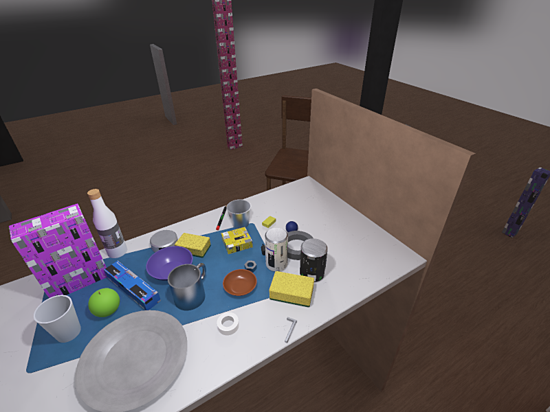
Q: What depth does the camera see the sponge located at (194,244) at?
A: Its depth is about 1032 mm.
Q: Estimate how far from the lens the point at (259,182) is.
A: The camera is 2955 mm from the point at (259,182).
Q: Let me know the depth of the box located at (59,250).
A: The depth is 850 mm.
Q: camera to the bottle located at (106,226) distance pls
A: Estimated at 965 mm.
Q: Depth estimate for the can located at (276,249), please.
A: 925 mm, roughly.
